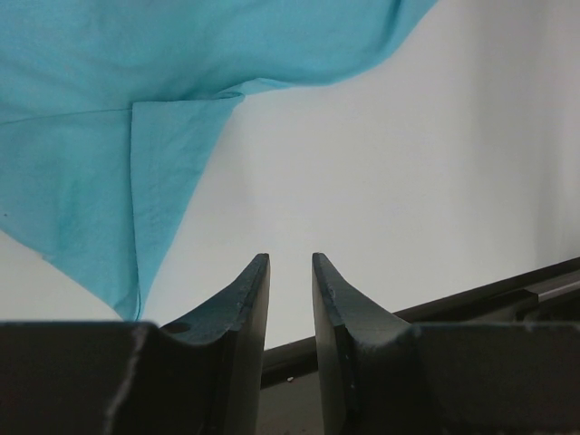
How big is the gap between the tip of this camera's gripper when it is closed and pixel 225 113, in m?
0.158

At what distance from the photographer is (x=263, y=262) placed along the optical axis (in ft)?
0.429

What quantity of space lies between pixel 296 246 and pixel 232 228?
0.058 m

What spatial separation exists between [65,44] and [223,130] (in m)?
0.113

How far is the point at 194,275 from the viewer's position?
0.940 feet

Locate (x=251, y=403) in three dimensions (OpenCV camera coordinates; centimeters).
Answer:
(-1.2, 5.1, 9.7)

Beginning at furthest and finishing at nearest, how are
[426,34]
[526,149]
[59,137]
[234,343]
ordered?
[526,149] > [426,34] > [59,137] > [234,343]

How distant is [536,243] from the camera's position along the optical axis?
1.313ft

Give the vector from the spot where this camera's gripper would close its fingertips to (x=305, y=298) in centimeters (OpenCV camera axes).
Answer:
(1.3, 5.3, 17.3)

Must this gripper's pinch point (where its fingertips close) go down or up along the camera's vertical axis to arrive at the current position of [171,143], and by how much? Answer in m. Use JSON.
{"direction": "up", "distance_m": 0.074}

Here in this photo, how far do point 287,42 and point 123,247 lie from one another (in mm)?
198

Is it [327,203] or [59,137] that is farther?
[327,203]

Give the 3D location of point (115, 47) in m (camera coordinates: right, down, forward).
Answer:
(-0.120, -0.117, 0.237)

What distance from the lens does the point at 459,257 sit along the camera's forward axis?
368 mm

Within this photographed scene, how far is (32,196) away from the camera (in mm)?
239

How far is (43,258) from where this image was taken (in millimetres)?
249

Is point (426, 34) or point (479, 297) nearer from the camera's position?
point (426, 34)

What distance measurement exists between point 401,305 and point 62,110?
1.095ft

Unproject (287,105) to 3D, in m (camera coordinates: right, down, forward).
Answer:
(-0.004, -0.091, 0.281)

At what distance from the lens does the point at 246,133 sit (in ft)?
0.905

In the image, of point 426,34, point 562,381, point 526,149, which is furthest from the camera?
point 526,149

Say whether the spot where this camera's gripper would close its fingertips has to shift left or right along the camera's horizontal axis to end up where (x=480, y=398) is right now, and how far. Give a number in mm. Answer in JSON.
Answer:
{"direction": "right", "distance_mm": 18}

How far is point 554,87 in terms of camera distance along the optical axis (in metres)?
0.361

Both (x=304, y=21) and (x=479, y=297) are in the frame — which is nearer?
(x=304, y=21)

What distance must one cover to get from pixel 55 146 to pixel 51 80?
4.3cm

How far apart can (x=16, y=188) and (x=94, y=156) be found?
0.053 m

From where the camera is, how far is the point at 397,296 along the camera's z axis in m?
0.354
